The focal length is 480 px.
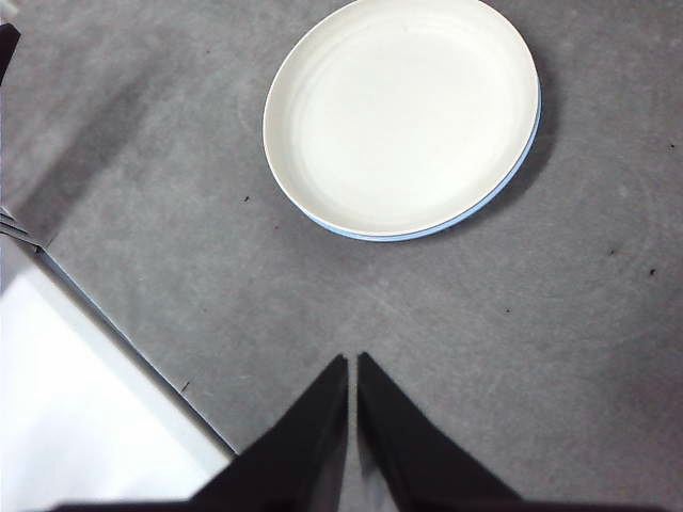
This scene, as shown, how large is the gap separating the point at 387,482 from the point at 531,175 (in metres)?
0.298

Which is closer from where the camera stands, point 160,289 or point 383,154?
point 383,154

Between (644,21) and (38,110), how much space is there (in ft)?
1.945

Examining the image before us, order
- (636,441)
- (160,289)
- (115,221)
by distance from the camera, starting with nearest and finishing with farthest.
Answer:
(636,441), (160,289), (115,221)

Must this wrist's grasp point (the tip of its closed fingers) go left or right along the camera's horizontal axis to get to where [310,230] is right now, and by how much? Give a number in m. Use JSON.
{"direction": "left", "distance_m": 0.033}

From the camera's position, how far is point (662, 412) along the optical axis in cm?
26.8

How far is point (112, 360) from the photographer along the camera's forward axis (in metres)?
0.397

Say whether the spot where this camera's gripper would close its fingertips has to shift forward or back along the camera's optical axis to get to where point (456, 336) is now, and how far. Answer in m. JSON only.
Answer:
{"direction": "forward", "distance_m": 0.193}

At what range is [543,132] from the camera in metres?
0.344

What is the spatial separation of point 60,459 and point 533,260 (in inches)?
15.29

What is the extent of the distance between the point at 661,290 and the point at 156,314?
0.364m

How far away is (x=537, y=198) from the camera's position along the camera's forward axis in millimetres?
329

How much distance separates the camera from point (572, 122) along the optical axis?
0.339m

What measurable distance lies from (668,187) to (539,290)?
0.103 metres

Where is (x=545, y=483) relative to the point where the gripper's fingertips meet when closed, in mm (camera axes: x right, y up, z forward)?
(110, -101, 152)

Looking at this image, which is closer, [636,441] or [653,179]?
[636,441]

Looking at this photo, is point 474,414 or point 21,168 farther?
point 21,168

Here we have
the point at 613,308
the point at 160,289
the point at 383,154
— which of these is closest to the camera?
the point at 613,308

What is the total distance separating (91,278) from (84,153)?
14.3 centimetres

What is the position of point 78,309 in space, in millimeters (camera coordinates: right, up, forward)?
(-239, -49, 426)

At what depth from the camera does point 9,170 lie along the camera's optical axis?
52.4cm

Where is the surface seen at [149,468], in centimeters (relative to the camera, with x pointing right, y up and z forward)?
(-14.6, -15.7, 35.4)

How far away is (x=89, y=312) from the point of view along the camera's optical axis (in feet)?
1.395

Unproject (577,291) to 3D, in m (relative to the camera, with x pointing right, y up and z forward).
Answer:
(0.142, -0.023, 0.301)

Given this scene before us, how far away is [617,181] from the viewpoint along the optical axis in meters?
0.315

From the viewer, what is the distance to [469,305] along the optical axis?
0.320 metres

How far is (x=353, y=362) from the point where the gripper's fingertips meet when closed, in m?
0.215
